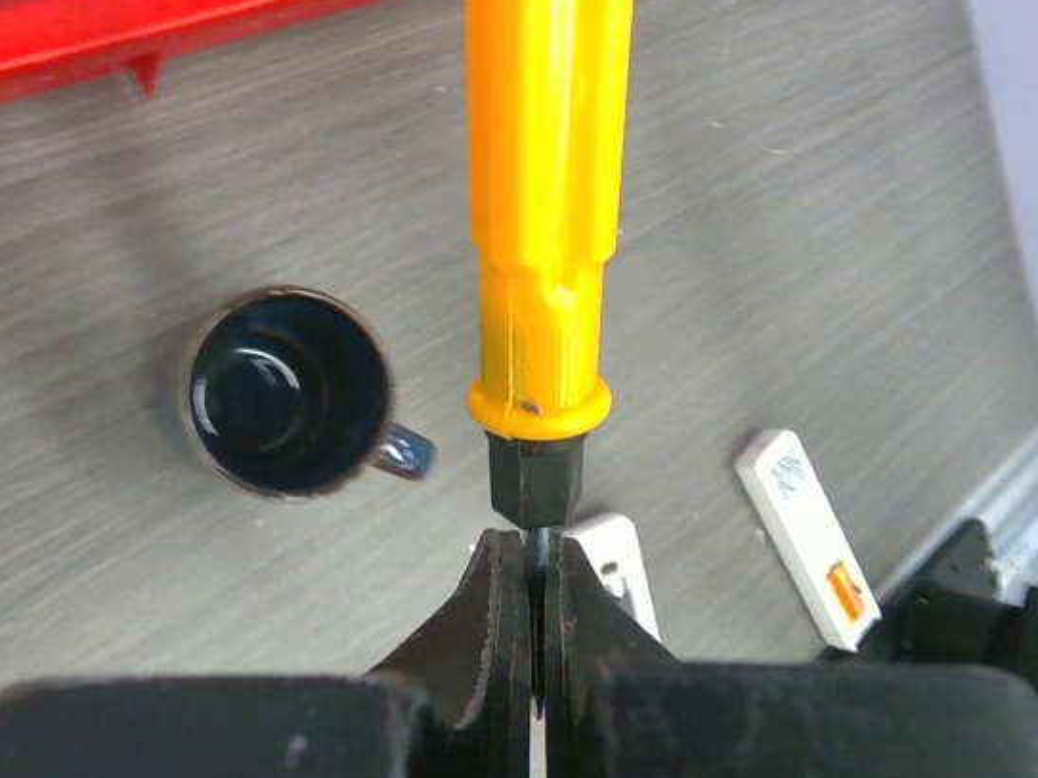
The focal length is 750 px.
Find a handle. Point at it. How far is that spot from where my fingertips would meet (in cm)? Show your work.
Where the fingertips would meet: pixel (533, 547), depth ≈ 14.9 cm
Handle: pixel (545, 54), depth ≈ 7.4 cm
Forward = object depth - fingertip depth = 7.4 - 14.9 = -7.5 cm
Right of the fingertips ≈ 0.3 cm
Down from the fingertips ≈ -5.8 cm
Straight-line distance = √(forward² + right² + down²) = √((-7.5)² + 0.3² + (-5.8)²) = 9.5 cm
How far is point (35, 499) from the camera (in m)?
0.252
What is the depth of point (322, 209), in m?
0.299
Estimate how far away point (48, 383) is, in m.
0.253
